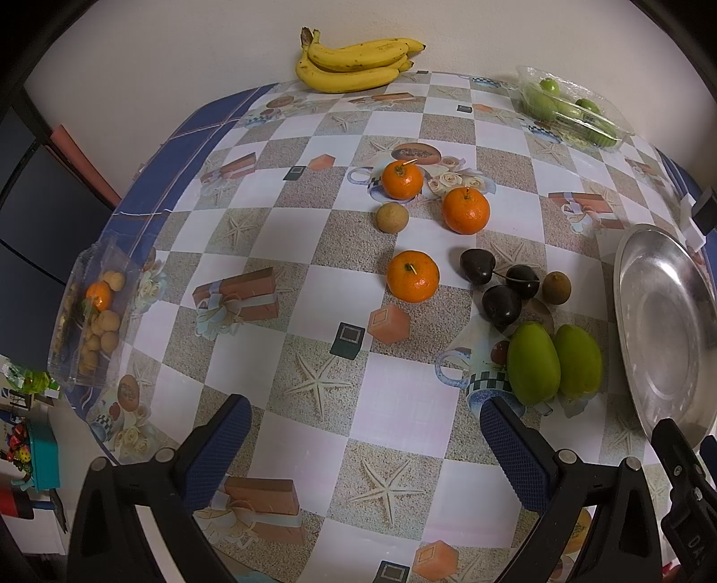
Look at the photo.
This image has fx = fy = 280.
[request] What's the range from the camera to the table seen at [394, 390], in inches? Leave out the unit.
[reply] 7.1
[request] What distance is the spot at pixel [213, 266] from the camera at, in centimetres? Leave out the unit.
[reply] 24.6
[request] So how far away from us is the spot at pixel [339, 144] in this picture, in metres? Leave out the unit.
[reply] 0.278
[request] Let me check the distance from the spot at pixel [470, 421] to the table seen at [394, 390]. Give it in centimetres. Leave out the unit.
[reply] 5.7
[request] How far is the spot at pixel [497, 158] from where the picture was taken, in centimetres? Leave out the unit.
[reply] 23.9
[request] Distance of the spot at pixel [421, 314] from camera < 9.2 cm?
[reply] No
